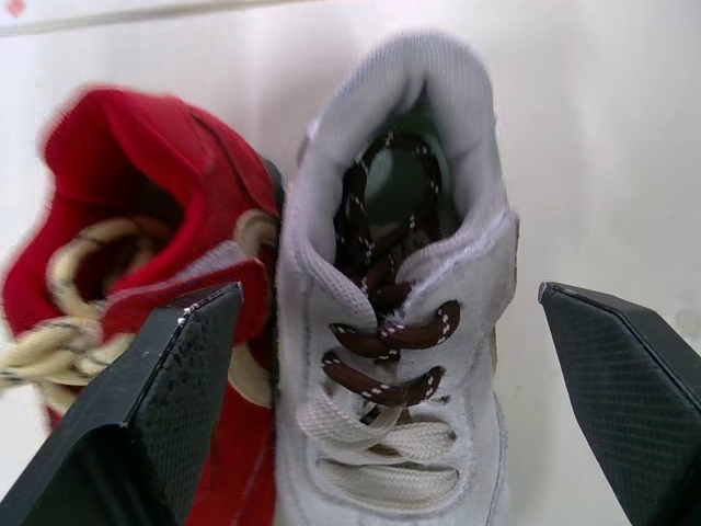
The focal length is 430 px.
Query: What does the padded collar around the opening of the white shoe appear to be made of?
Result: It appears to be made of a soft, ribbed fabric.
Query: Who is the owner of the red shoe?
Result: The photo cannot show that.
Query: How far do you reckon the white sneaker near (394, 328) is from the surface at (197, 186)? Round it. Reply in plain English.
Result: Estimated: 6 centimetres.
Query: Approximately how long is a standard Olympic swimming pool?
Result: A standard Olympic swimming pool is 50 metres long.
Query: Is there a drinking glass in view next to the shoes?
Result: No, there is no drinking glass in view.
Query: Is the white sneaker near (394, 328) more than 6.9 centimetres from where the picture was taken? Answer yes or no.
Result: Yes
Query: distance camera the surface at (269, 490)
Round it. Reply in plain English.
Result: Estimated at 13 centimetres.
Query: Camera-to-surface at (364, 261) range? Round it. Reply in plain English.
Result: Its depth is about 11 centimetres.
